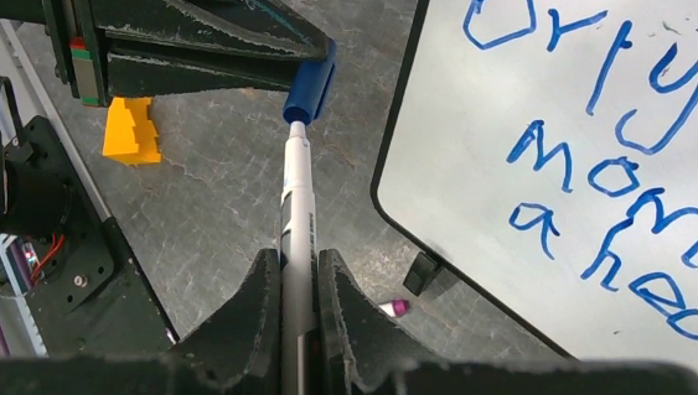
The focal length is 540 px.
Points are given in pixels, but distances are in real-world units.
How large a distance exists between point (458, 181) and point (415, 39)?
0.080m

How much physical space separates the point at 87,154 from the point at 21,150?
7.8 cm

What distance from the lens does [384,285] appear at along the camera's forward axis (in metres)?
0.369

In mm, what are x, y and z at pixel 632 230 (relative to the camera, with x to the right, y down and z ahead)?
(124, 15, 244)

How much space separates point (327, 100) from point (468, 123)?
0.533ft

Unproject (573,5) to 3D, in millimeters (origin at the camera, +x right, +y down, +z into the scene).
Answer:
(87, -75, 215)

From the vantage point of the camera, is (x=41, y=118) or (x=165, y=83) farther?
(x=41, y=118)

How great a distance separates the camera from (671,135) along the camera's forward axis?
0.214m

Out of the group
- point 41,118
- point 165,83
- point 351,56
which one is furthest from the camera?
point 41,118

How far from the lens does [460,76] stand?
26.5 centimetres

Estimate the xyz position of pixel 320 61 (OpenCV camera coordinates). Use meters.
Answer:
(-0.011, -0.049, 0.193)

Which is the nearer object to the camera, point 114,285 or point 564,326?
point 564,326

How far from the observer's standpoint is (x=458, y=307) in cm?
35.0

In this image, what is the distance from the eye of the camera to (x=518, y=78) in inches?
9.66

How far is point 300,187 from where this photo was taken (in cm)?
15.1

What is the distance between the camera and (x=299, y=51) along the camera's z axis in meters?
0.190

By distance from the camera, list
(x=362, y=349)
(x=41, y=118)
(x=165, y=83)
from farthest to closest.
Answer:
(x=41, y=118) → (x=165, y=83) → (x=362, y=349)

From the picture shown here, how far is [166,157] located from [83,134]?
107 millimetres

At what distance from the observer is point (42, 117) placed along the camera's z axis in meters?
0.508

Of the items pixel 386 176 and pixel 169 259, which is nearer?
pixel 386 176

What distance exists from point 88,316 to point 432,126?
33.9cm

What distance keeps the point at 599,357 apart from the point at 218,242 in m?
0.273

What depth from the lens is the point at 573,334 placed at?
0.295 metres
